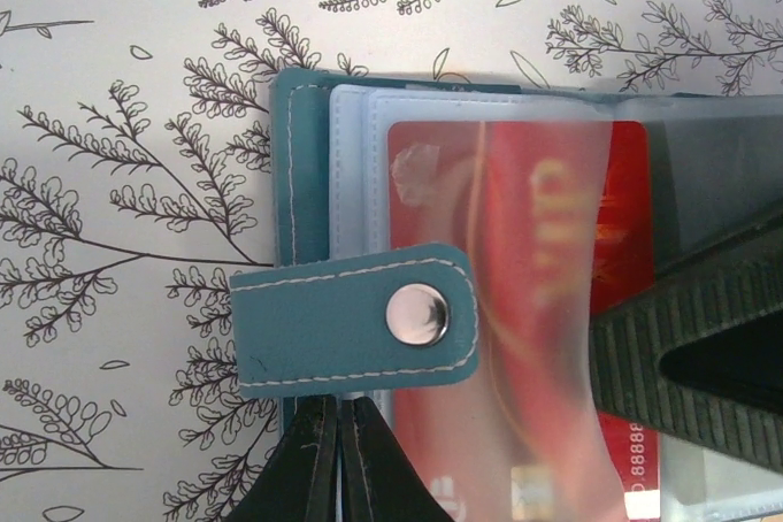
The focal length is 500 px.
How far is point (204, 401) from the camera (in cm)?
9.6
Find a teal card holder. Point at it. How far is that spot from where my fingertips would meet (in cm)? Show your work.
Where the fingertips would meet: at (340, 424), depth: about 9.5 cm
Teal card holder: at (320, 325), depth: about 7.9 cm
Forward = object depth - fingertip depth = 7.9 - 9.5 = -1.6 cm
Right of the fingertips: about -0.4 cm
Down from the fingertips: about -2.2 cm
Total distance = sqrt(forward^2 + right^2 + down^2) = sqrt((-1.6)^2 + (-0.4)^2 + (-2.2)^2) = 2.7 cm
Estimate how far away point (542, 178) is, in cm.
10.0
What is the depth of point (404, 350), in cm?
7.6
